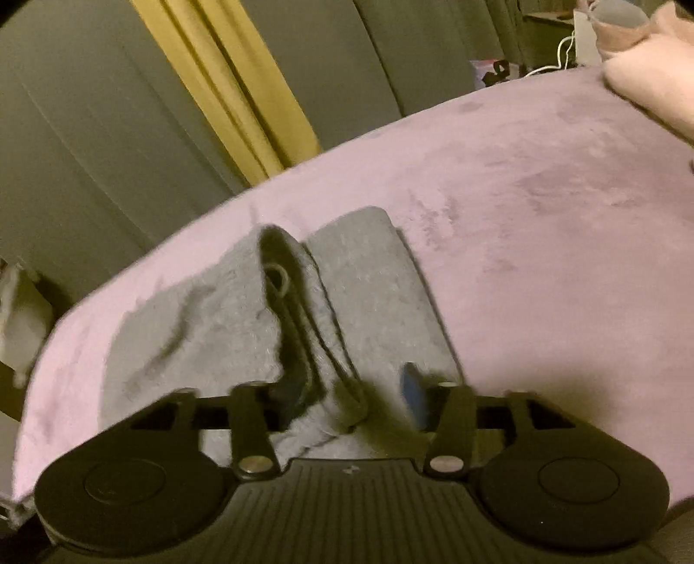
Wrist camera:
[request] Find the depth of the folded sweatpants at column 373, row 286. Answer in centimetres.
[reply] Looking through the camera, the folded sweatpants at column 373, row 286 is about 26.1 centimetres away.
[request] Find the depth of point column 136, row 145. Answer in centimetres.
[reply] Looking through the camera, point column 136, row 145 is about 100.8 centimetres away.
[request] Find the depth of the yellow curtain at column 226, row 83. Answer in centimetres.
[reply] Looking through the camera, the yellow curtain at column 226, row 83 is about 95.7 centimetres away.
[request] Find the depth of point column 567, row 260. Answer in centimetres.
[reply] Looking through the camera, point column 567, row 260 is about 24.4 centimetres away.
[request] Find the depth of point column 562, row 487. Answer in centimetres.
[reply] Looking through the camera, point column 562, row 487 is about 4.2 centimetres away.
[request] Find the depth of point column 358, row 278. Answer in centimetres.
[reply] Looking through the camera, point column 358, row 278 is about 27.1 centimetres away.
